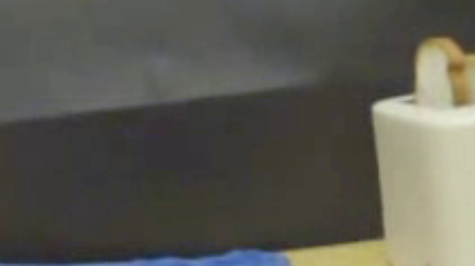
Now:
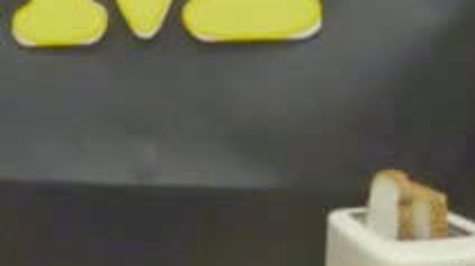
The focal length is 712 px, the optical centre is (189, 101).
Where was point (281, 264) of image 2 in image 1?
[333, 179]
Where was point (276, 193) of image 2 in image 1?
[310, 90]
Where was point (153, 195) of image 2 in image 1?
[176, 116]
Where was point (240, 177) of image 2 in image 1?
[268, 79]
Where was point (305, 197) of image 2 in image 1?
[345, 90]
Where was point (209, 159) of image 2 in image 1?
[231, 67]
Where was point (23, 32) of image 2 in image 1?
out of view
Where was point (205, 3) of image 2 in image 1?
out of view
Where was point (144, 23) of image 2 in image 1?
out of view
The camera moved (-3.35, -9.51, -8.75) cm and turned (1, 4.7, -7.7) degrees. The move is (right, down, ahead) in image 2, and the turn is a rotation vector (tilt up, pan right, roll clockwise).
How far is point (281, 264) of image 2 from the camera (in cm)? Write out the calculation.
In image 1: (333, 179)
Lens distortion: too large to triangulate
Depth ≈ 76.6 cm
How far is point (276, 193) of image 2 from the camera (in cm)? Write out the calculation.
In image 1: (310, 90)
Lens distortion: too large to triangulate
Depth ≈ 76.0 cm
